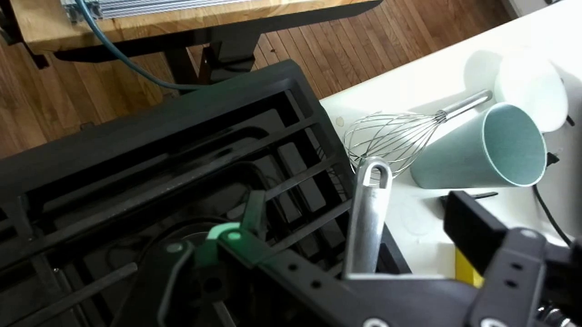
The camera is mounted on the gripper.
the pale green cup z-depth: 34 cm.
breadth of the pale green cup: 8 cm.
